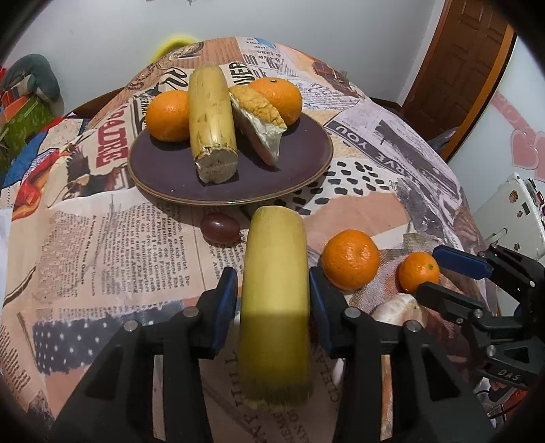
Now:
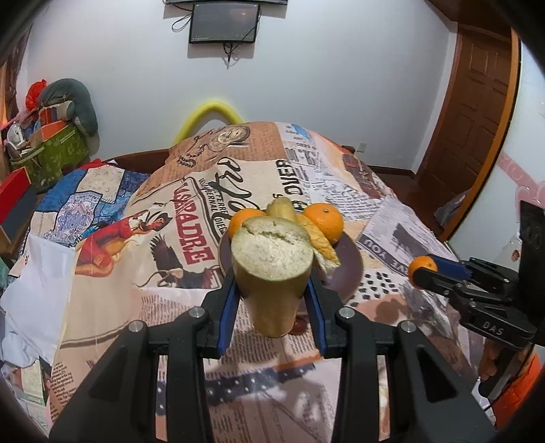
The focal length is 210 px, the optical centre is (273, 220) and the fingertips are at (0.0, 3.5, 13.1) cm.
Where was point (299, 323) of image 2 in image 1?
[227, 224]
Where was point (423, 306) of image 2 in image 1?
[427, 216]
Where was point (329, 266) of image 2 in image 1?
[271, 134]
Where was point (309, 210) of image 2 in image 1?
[253, 83]
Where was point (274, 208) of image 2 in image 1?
[195, 75]
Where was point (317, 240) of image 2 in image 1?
[252, 100]
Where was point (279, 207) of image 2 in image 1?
[200, 71]
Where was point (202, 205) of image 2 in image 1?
[132, 110]
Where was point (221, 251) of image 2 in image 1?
[133, 144]
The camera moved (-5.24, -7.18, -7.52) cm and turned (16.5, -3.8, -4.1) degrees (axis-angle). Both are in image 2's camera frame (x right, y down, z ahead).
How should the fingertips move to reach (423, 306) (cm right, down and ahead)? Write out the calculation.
Same point in image 1: (427, 216)
Lens distortion: too large to triangulate
Estimated depth ≈ 23.1 cm
Right of the camera ≈ 22.2 cm
Down from the camera ≈ 12.7 cm
From the fingertips = (right, down, depth) - fingertips = (22.2, 12.7, 23.1) - (0.0, 3.5, 13.1) = (22.2, 9.2, 10.0) cm
Between the fingers? no
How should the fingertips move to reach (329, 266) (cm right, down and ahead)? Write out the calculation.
Same point in image 1: (271, 134)
Lens distortion: too large to triangulate
Estimated depth ≈ 22.9 cm
Right of the camera ≈ 6.4 cm
Down from the camera ≈ 5.3 cm
From the fingertips = (right, down, depth) - fingertips = (6.4, 5.3, 22.9) - (0.0, 3.5, 13.1) = (6.4, 1.8, 9.8) cm
Between the fingers? no
